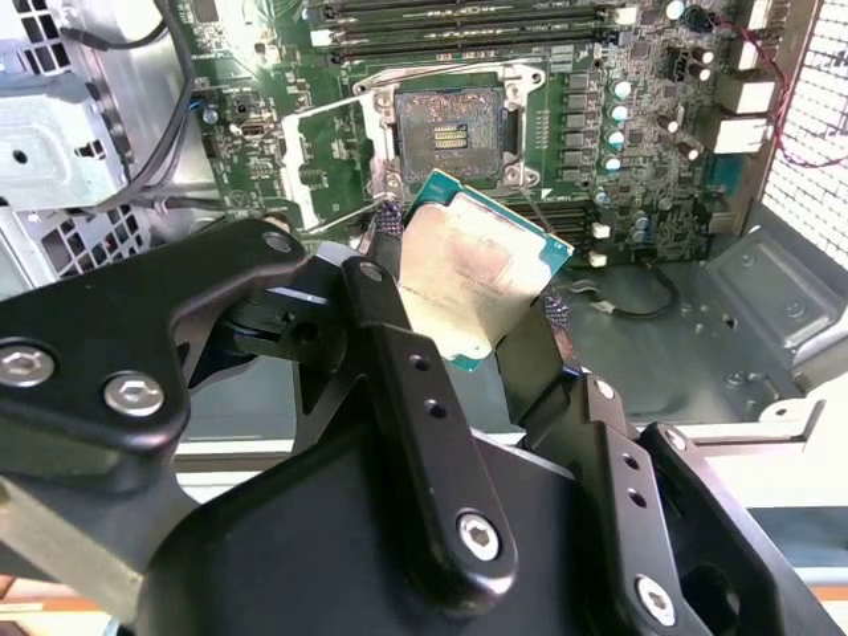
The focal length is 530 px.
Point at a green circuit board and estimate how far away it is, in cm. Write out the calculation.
Location: (561, 146)
Edge pixels: (203, 131), (692, 131)
Size in pixels = 692 - 203 = 489 px
Real size ≈ 27.7 cm
Depth = focal length × real size / size in pixels = 530 × 27.7 / 489 = 30.0 cm
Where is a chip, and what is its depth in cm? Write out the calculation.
Location: (448, 129)
Edge pixels: (399, 138), (502, 132)
Size in pixels = √((502 - 399)² + (138 - 132)²) = 103 px
Real size ≈ 5.8 cm
Depth = focal length × real size / size in pixels = 530 × 5.8 / 103 = 29.8 cm
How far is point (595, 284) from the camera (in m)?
0.329
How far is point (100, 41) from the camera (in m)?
0.281
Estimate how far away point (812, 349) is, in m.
0.213
